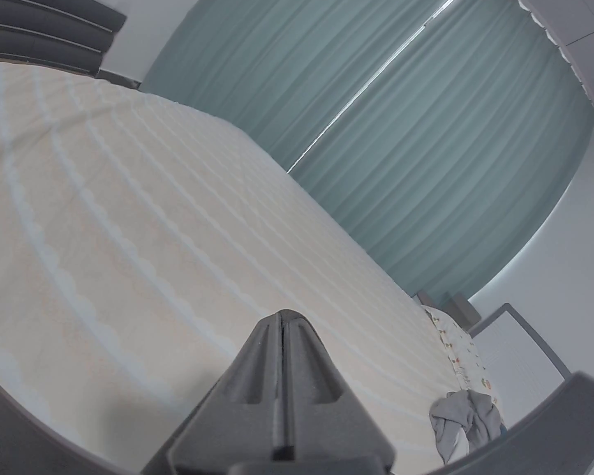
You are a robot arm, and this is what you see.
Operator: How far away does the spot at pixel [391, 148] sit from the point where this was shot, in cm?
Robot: 122 centimeters
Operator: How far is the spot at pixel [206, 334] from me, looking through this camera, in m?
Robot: 0.20 meters
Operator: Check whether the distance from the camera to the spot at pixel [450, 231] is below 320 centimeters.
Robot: yes
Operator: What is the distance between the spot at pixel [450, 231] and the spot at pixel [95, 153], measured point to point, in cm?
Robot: 174 centimeters
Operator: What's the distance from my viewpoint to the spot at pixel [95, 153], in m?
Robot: 0.21 meters
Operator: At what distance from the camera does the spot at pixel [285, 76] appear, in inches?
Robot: 47 inches
